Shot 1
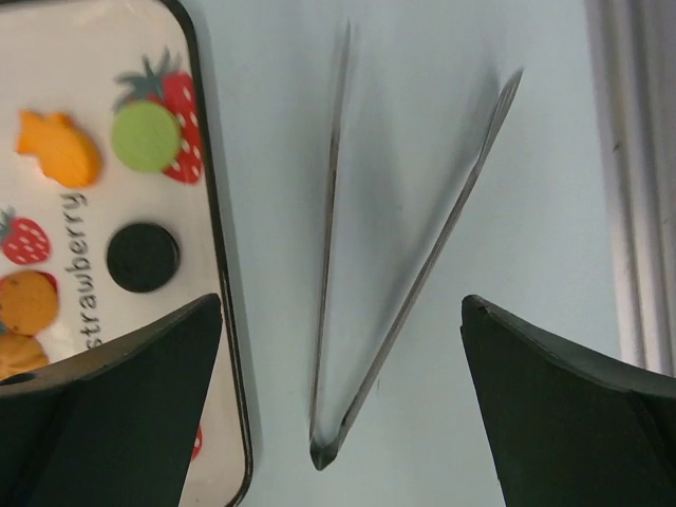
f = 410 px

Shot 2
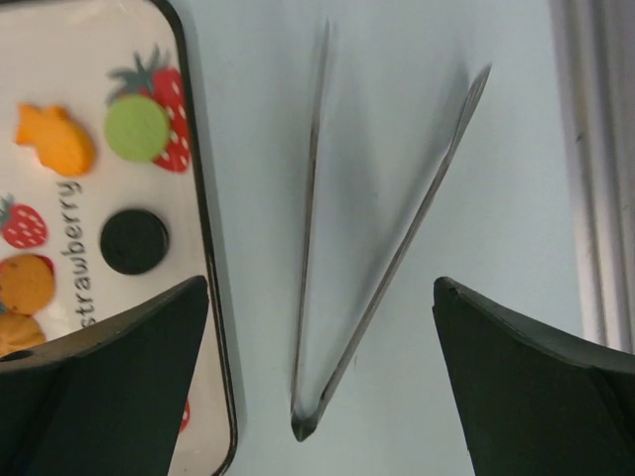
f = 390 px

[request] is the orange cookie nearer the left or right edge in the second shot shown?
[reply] left
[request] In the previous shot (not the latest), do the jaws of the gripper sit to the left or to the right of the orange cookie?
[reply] right
